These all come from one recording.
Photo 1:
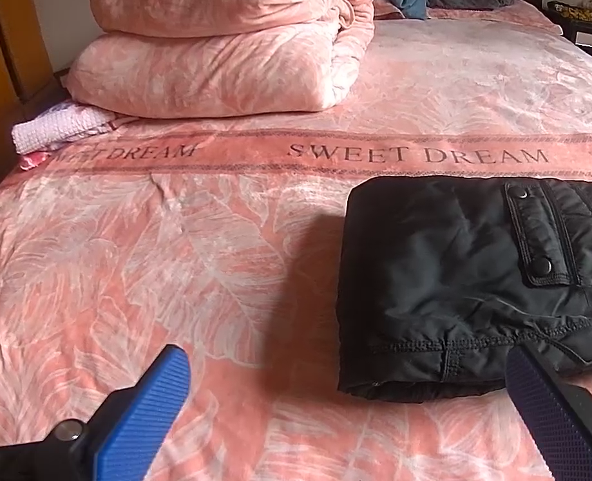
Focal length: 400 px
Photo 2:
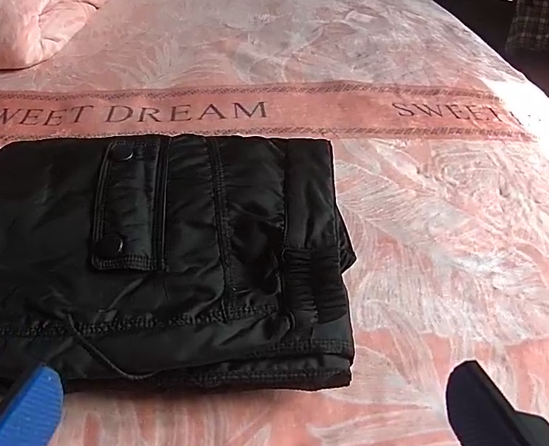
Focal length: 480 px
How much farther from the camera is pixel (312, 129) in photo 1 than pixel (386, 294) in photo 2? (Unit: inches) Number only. 10.9
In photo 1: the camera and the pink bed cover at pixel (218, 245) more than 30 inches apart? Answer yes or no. no
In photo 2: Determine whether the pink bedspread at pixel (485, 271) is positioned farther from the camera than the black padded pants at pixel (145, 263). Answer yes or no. yes
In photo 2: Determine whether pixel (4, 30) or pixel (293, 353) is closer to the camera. pixel (293, 353)
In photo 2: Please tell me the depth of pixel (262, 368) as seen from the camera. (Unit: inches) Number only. 11.3
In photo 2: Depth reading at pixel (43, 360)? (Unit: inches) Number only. 9.6
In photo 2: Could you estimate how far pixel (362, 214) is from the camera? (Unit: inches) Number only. 17.8
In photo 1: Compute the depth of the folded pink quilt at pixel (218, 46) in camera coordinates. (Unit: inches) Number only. 26.9
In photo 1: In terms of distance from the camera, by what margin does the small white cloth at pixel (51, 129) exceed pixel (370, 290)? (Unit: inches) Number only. 18.1
